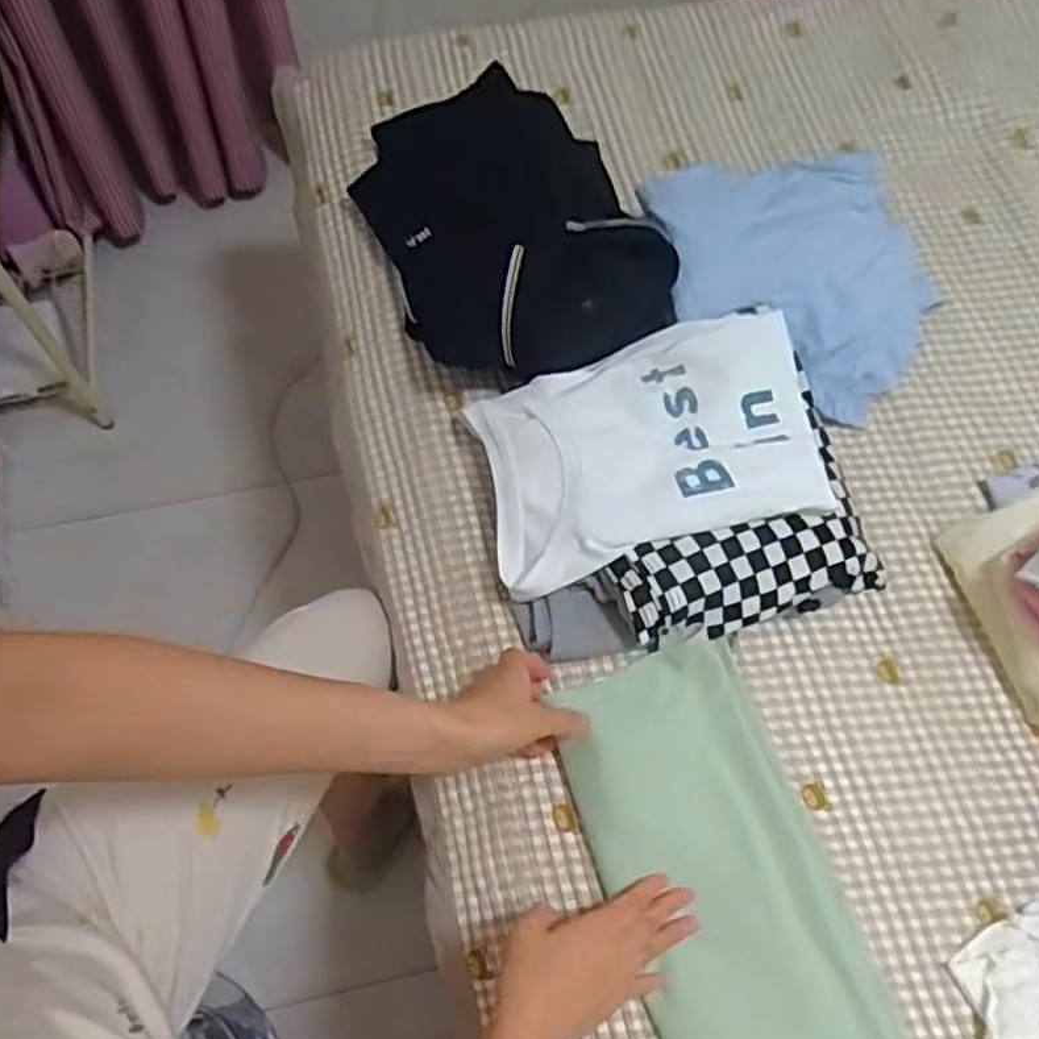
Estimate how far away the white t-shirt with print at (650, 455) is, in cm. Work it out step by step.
Edge pixels: (494, 495), (807, 403)
True size ≈ 28.0 cm
Size in the image = √((807 - 494)² + (495 - 403)²) = 326 px
Focal length ≈ 830 px
Distance from the camera = focal length · true size / size in the image = 830 · 28.0 / 326 = 71.3 cm
